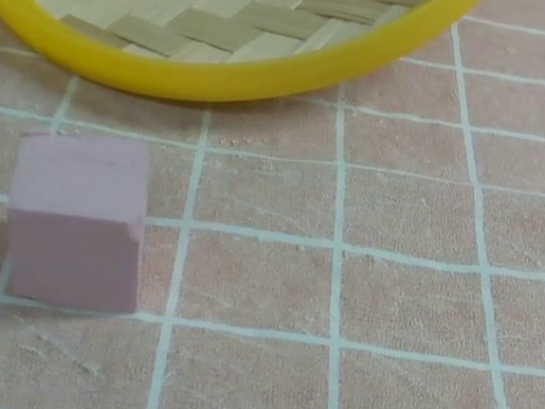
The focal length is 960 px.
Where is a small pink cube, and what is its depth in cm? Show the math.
Pixel: (78, 181)
Endpoints: (69, 307), (82, 137)
Size in the image = √((82 - 69)² + (307 - 137)²) = 170 px
Physical size ≈ 4.7 cm
Depth = focal length × physical size / size in the image = 960 × 4.7 / 170 = 26.5 cm
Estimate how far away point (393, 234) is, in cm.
31.3
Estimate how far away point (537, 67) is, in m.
0.40
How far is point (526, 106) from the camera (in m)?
0.38
